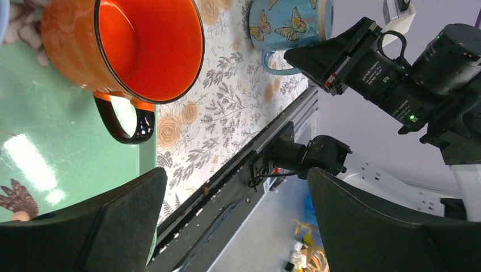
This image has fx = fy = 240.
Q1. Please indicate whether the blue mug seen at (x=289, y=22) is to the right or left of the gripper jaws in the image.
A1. right

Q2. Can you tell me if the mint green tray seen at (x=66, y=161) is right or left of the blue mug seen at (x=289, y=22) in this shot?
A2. left

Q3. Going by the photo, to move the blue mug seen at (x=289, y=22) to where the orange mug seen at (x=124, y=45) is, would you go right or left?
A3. left

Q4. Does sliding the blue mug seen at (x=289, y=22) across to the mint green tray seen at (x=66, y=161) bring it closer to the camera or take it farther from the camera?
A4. closer

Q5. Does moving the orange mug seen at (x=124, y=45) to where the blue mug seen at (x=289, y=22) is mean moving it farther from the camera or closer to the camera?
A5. farther

